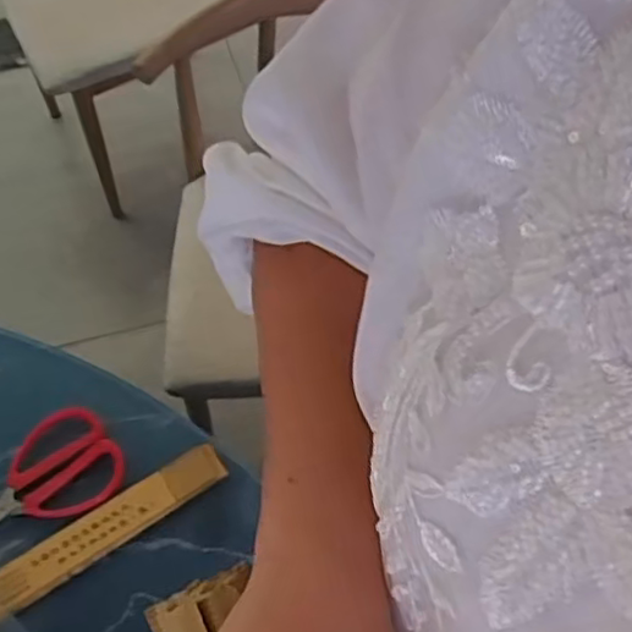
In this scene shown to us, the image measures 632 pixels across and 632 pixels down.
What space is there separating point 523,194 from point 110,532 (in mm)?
489

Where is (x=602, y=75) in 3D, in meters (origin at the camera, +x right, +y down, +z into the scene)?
(0.073, -0.062, 0.201)

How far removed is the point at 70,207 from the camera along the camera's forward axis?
5.686 ft

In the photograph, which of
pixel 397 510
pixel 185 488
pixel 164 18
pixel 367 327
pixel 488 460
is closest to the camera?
pixel 488 460

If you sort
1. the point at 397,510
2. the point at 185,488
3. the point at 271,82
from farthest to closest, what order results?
the point at 185,488 > the point at 271,82 > the point at 397,510

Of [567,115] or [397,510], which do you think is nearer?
[567,115]

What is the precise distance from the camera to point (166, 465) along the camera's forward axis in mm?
631

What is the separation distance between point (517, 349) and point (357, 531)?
0.356 ft

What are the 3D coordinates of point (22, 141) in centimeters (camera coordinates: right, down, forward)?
(-79.7, -47.5, 199.5)

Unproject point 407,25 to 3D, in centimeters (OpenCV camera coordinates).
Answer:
(3.4, -10.9, 28.6)

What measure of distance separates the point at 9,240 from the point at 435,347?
1.60m

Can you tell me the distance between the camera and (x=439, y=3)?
0.26m

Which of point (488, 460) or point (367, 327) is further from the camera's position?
point (367, 327)

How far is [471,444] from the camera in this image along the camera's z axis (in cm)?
23.2

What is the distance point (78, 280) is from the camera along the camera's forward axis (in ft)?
5.53

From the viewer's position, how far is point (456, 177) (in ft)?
0.78

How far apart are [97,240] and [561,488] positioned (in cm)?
163.6

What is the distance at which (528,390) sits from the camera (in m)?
0.22

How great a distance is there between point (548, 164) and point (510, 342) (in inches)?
2.02

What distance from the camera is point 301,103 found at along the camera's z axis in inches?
13.12

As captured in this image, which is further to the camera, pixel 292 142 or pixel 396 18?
pixel 292 142

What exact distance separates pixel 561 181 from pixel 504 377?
0.06 m

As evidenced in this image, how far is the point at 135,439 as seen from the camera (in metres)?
0.65
